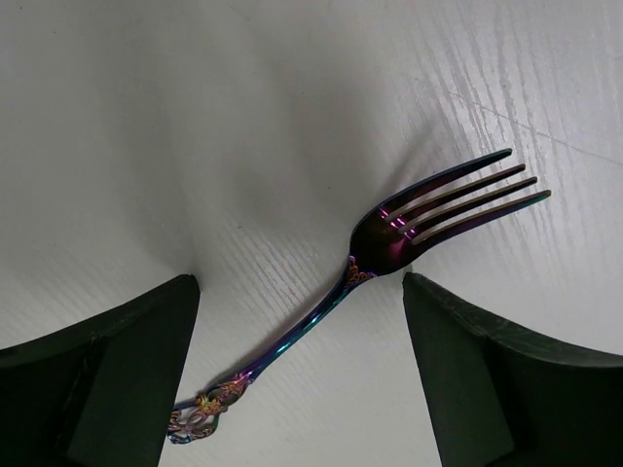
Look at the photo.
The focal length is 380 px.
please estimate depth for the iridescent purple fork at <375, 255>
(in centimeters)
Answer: Around 14.2 cm
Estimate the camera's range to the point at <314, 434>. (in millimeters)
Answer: Around 197 mm
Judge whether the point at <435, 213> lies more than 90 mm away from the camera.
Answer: Yes
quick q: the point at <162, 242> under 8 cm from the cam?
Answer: No
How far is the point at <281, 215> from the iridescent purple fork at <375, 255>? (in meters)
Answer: Around 0.038 m
